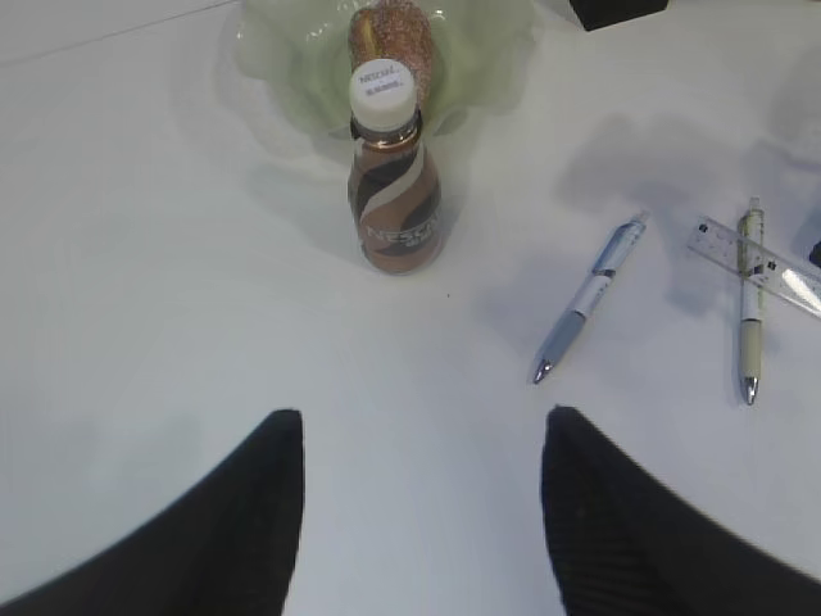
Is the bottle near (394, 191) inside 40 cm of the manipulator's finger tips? Yes
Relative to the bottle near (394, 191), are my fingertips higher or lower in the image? Lower
